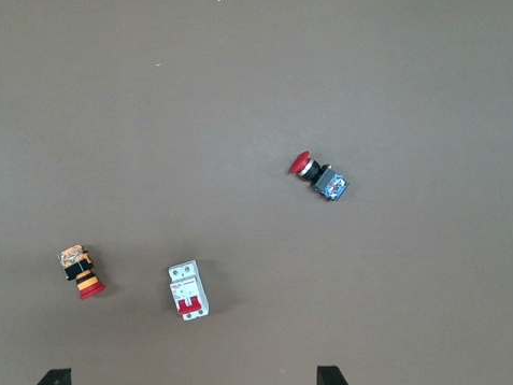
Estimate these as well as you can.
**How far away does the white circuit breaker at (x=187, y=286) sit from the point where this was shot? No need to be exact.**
Roughly 56 centimeters.

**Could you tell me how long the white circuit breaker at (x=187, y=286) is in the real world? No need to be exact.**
Roughly 8 centimeters.

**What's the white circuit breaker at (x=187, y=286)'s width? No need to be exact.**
Roughly 4 centimeters.

